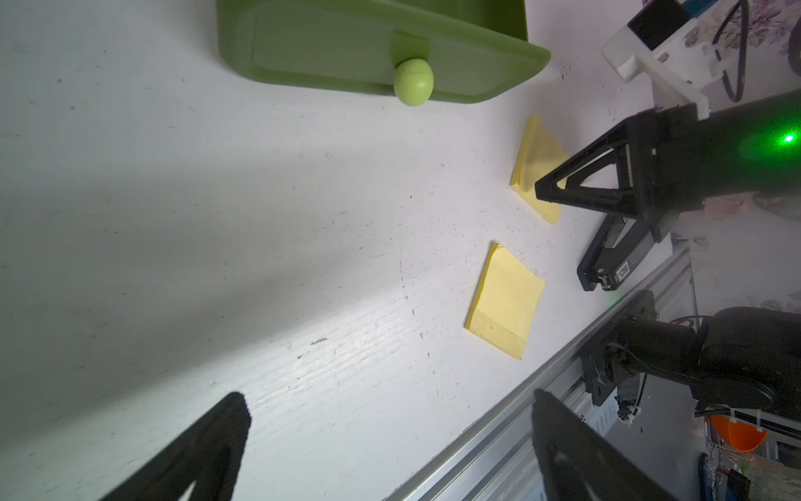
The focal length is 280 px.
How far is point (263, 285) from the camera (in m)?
0.156
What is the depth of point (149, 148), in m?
0.132
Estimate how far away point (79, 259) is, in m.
0.119
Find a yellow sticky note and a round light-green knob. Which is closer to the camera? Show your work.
Yellow sticky note: pixel (510, 287), depth ≈ 26.4 cm
Round light-green knob: pixel (413, 72), depth ≈ 15.8 cm
Comparison: 15.8 < 26.4
Closer: round light-green knob
